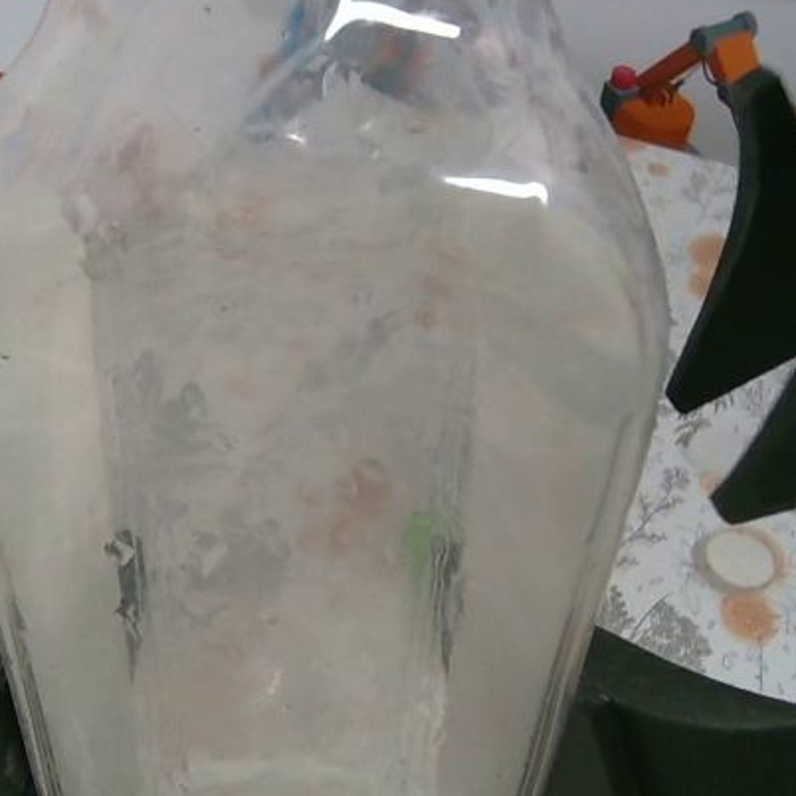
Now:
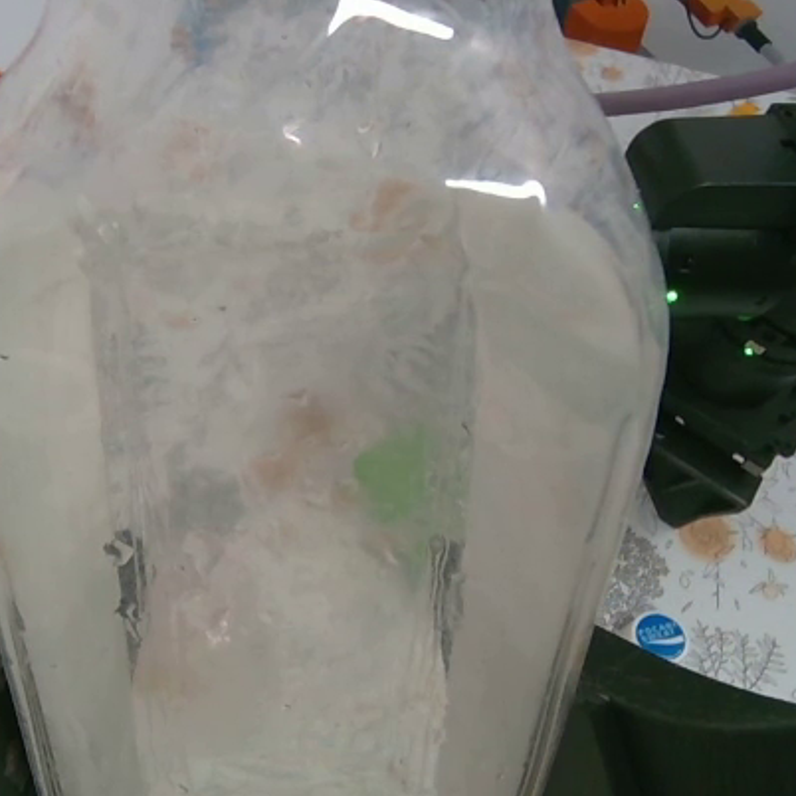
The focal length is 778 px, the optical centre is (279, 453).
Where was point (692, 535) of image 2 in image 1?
[734, 617]
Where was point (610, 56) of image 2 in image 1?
[657, 153]
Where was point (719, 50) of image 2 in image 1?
hidden
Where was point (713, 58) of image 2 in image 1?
hidden
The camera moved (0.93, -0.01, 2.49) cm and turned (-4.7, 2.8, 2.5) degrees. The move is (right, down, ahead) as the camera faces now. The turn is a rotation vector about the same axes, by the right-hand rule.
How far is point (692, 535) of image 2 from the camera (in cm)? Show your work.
Match in image 1: (734, 617)
Lens distortion: small
With the camera's turn undone = (734, 617) rotated by (4.7, -2.8, -2.5) degrees = (684, 530)
Shift in x = 684 − 692 = -8 px, too small to triangulate
Depth ≈ 43.8 cm
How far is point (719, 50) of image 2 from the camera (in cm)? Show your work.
Match in image 1: hidden, so can't triangulate
Depth ≈ 69.8 cm
